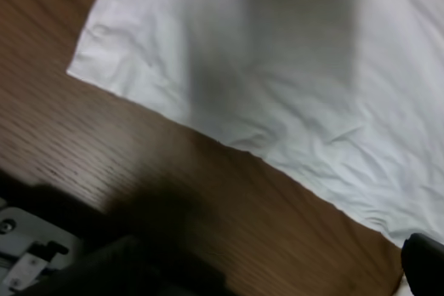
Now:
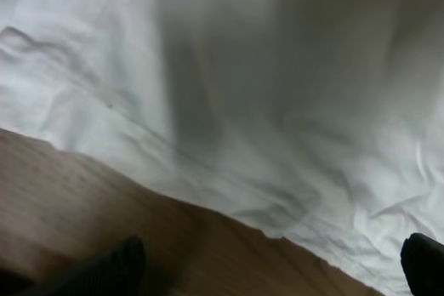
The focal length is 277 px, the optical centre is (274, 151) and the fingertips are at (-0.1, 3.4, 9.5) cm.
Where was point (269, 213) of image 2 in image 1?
[253, 140]
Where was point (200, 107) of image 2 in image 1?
[201, 66]
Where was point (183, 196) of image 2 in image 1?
[193, 126]
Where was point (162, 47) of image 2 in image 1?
[180, 30]
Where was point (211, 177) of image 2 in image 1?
[212, 114]
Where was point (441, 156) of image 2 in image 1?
[362, 97]
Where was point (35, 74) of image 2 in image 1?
[109, 47]
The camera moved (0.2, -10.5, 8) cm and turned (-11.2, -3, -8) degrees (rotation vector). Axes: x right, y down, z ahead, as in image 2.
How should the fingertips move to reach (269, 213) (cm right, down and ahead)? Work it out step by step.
Match in image 1: (253, 140)
Lens distortion: small
Without the rotation = (253, 140) rotated by (11.2, 3, 8) degrees = (273, 83)
Disparity in y = 83 − 213 = -130 px
Pixels from centre = 83 − 151 = -68 px
Depth = (focal length × move down − pixels from centre × move ahead) ÷ disparity = (277 × (-10.5) − (-68) × 8) ÷ (-130) = (-2908.5 − (-544)) ÷ (-130) = -2364.5 ÷ (-130) = 18.2 cm
Right of the camera = (x − centre x) × depth ÷ focal length = (269 − 274) × 18.2 ÷ 277 = -0.3 cm
Down from the camera = (y − centre y) × depth ÷ focal length = (213 − 151) × 18.2 ÷ 277 = 4.1 cm
From the fingertips = (right, down, depth) − fingertips = (-0.3, 4.1, 18.2) − (-0.1, 3.4, 9.5) = (-0.2, 0.7, 8.7) cm
Between the fingers? no
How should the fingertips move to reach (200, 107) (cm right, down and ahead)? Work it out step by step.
Match in image 1: (201, 66)
Lens distortion: small
Without the rotation = (201, 66) rotated by (11.2, 3, 8) degrees = (228, -6)
Disparity in y = -6 − 107 = -113 px
Pixels from centre = -6 − 151 = -157 px
Depth = (focal length × move down − pixels from centre × move ahead) ÷ disparity = (277 × (-10.5) − (-157) × 8) ÷ (-113) = (-2908.5 − (-1256)) ÷ (-113) = -1652.5 ÷ (-113) = 14.6 cm
Right of the camera = (x − centre x) × depth ÷ focal length = (200 − 274) × 14.6 ÷ 277 = -3.9 cm
Down from the camera = (y − centre y) × depth ÷ focal length = (107 − 151) × 14.6 ÷ 277 = -2.3 cm
From the fingertips = (right, down, depth) − fingertips = (-3.9, -2.3, 14.6) − (-0.1, 3.4, 9.5) = (-3.8, -5.7, 5.1) cm
Between the fingers? no
